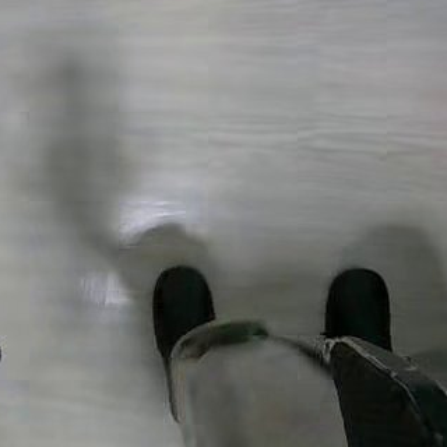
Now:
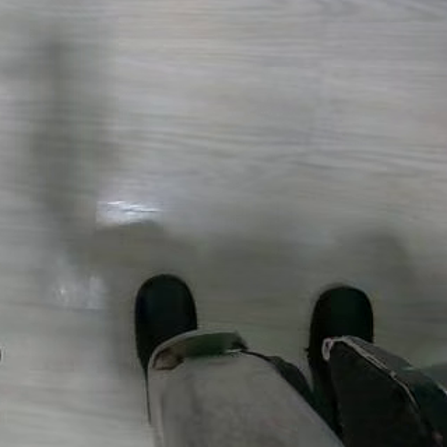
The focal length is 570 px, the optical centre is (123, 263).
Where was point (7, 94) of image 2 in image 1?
[17, 100]
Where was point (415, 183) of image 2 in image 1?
[423, 162]
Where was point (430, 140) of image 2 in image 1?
[436, 118]
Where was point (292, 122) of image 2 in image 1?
[296, 109]
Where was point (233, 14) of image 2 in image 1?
[232, 8]
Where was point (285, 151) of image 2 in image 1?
[291, 138]
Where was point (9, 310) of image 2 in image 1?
[29, 309]
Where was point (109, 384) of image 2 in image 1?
[131, 377]
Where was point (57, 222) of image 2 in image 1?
[72, 221]
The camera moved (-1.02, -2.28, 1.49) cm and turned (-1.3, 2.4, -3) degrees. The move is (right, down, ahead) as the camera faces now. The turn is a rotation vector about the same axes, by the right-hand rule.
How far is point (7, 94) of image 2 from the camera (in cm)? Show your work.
In image 1: (17, 100)
Lens distortion: small
Corrected for the turn = (17, 100) rotated by (1.3, -2.4, 3) degrees = (0, 78)
Parallax in y = 78 - 94 = -16 px
Pixels from centre = 78 - 263 = -185 px
Depth = (focal length * move down - pixels from centre * move ahead) / parallax = (570 * (-2.28) - (-185) * 1.49) / (-16) = (-1299.6 - (-275.65)) / (-16) = -1023.95 / (-16) = 64.0 cm
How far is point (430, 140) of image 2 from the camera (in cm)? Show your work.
In image 1: (436, 118)
Lens distortion: small
Corrected for the turn = (436, 118) rotated by (1.3, -2.4, 3) degrees = (415, 123)
Parallax in y = 123 - 140 = -17 px
Pixels from centre = 123 - 263 = -140 px
Depth = (focal length * move down - pixels from centre * move ahead) / parallax = (570 * (-2.28) - (-140) * 1.49) / (-17) = (-1299.6 - (-208.6)) / (-17) = -1091 / (-17) = 64.2 cm
